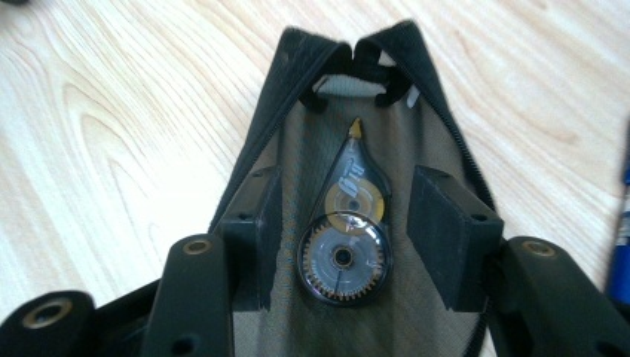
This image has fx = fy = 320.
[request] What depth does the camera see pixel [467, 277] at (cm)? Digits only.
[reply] 7.5
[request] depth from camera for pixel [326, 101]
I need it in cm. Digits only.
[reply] 20.0
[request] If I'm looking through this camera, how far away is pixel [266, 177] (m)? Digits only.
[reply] 0.099
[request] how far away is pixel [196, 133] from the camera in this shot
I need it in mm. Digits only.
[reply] 199
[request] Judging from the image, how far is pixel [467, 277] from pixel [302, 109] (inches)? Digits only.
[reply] 5.8
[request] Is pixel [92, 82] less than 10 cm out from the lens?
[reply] No.
